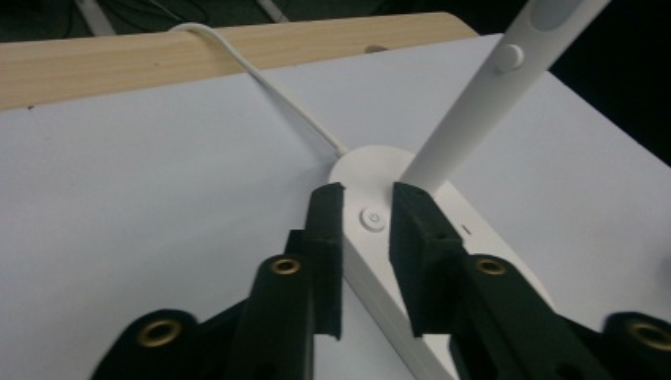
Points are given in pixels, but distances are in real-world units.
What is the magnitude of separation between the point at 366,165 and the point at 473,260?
16.2cm

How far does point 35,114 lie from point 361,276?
222 mm

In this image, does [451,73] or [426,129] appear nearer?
[426,129]

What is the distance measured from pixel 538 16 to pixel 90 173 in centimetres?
23.7

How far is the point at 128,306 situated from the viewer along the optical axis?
0.548ft

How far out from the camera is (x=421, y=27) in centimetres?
51.7

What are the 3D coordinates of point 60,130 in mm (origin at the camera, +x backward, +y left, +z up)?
(-209, 169, 37)

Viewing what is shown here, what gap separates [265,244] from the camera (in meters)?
0.208

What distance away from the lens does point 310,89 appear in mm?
308

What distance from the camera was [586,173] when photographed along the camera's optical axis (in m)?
0.375

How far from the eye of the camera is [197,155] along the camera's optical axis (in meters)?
0.229

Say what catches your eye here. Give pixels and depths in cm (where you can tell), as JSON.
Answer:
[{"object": "white cord", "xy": [269, 87]}, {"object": "round power button", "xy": [371, 219], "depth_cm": 20.3}]

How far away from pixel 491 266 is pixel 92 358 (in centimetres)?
17.2

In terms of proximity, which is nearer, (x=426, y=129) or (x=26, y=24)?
(x=426, y=129)

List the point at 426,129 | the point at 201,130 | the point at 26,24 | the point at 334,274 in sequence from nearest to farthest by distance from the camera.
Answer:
the point at 334,274 → the point at 201,130 → the point at 426,129 → the point at 26,24

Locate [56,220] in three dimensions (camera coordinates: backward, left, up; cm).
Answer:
(-17.9, 14.7, -1.6)

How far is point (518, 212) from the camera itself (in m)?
0.300

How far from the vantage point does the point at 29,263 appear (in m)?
0.165
